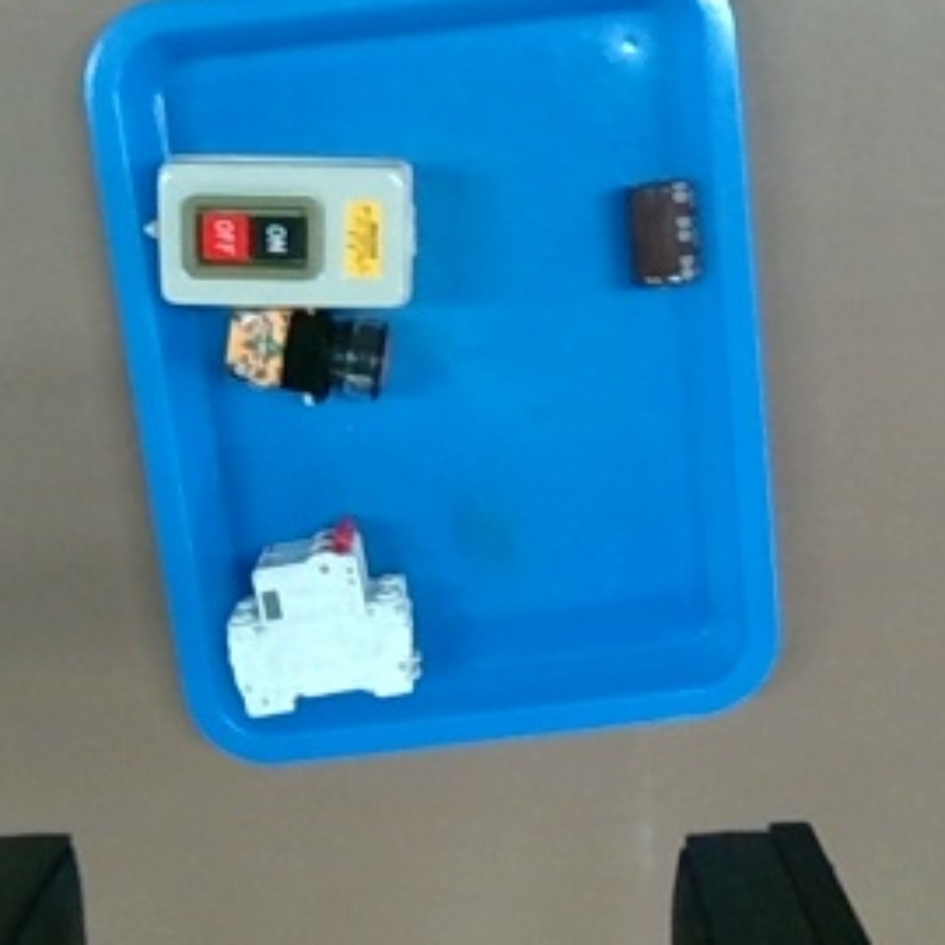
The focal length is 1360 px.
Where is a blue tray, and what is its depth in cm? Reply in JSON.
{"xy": [551, 463], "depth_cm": 60.8}
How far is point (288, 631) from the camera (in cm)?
58.3
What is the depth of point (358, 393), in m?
0.57
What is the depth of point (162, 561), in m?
0.58
